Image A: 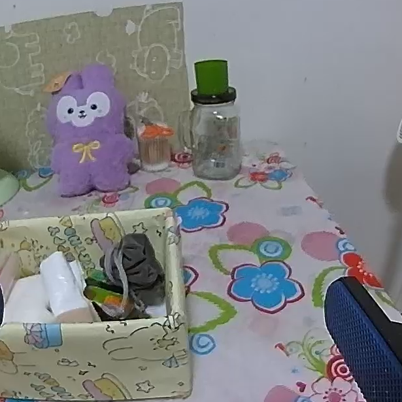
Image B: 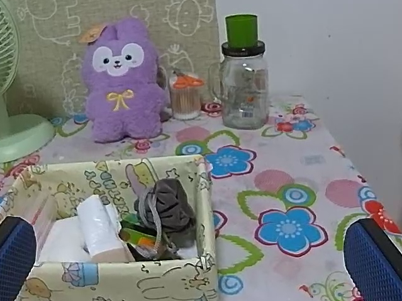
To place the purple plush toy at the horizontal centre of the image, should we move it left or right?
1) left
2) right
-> 2
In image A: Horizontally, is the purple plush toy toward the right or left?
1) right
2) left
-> 2
